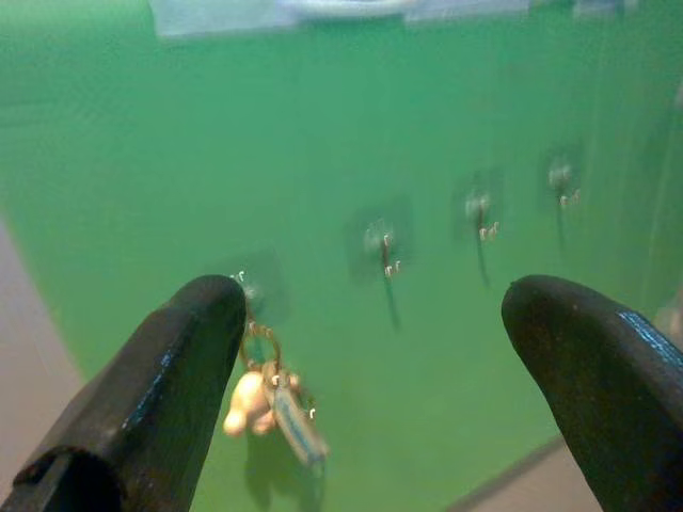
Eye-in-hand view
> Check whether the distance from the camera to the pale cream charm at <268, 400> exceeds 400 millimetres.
nope
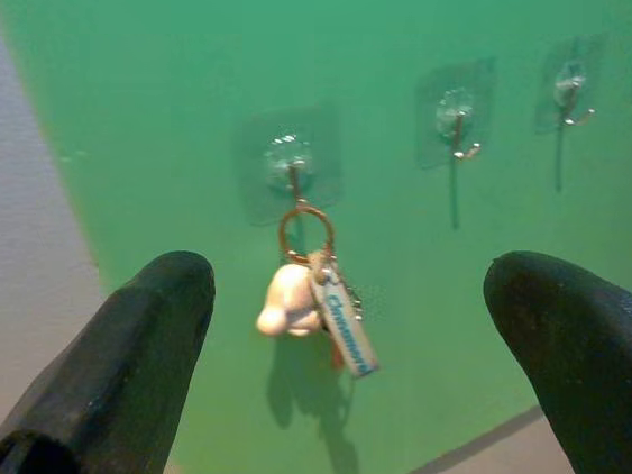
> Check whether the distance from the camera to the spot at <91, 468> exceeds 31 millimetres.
yep
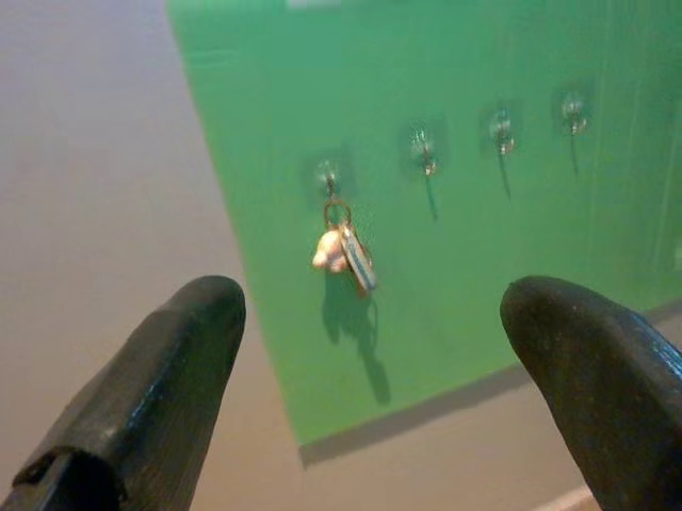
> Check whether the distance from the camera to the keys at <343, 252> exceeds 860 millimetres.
nope
